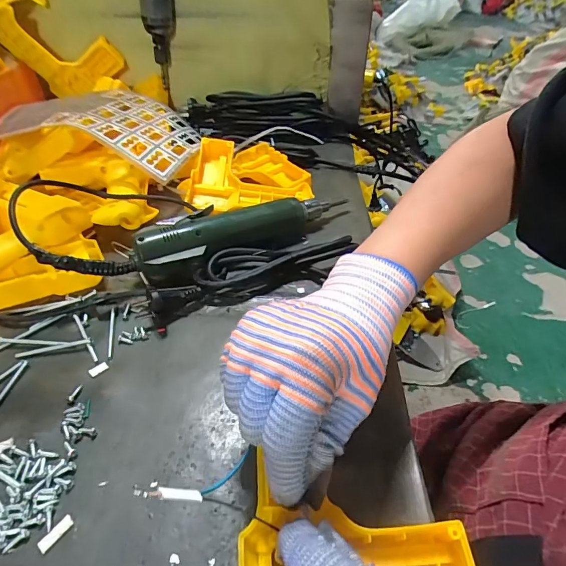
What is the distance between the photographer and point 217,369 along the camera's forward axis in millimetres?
317

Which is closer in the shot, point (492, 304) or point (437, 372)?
point (437, 372)

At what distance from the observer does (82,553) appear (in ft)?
0.738

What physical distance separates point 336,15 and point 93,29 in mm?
369

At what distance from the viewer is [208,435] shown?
27.7 cm

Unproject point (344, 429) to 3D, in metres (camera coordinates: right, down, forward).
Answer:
(0.032, 0.076, 0.202)

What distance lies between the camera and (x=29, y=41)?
0.568 meters

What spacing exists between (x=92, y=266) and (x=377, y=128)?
201.4 centimetres

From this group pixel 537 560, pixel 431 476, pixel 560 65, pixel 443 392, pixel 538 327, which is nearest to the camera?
pixel 537 560

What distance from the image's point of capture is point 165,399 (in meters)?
0.300

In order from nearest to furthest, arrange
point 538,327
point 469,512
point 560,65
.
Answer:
point 469,512 → point 538,327 → point 560,65

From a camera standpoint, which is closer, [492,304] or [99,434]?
[99,434]

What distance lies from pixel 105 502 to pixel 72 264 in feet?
0.647

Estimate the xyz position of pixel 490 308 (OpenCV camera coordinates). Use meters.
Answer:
(0.733, 0.091, 1.378)

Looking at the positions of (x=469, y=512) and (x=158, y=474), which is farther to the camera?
(x=469, y=512)

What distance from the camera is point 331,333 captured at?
19.4 centimetres

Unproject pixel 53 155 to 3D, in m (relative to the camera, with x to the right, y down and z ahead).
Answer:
(-0.277, -0.155, 0.472)

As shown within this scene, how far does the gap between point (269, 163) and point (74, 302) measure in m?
0.332

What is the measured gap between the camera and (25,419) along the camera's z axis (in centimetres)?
28.6

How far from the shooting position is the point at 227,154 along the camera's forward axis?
1.704 ft

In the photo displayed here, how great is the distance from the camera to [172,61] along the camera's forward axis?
0.623 m

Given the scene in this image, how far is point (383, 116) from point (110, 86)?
69.16 inches

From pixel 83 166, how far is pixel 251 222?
0.239 m
